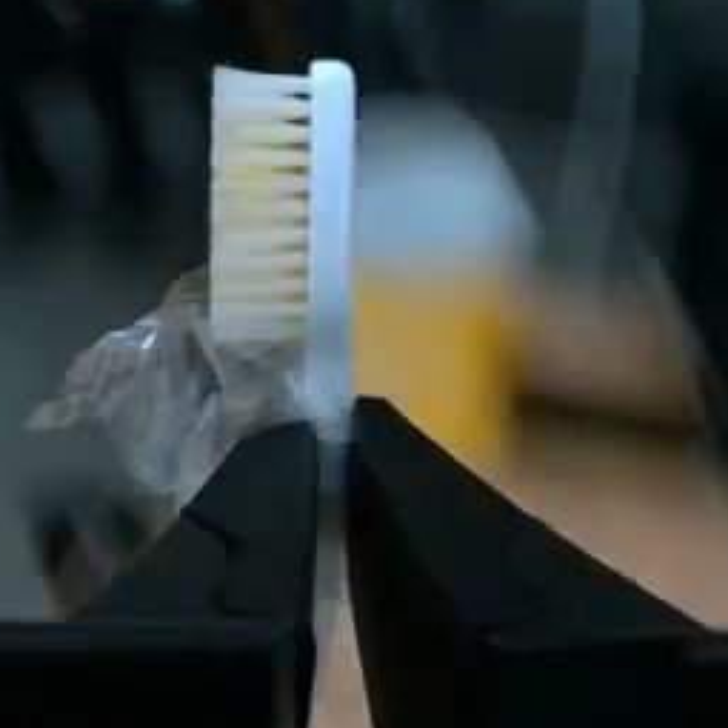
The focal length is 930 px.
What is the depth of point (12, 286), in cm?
237.1
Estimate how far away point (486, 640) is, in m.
0.057
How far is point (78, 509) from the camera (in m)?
0.535
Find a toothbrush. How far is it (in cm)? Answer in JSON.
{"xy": [278, 252], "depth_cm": 9.7}
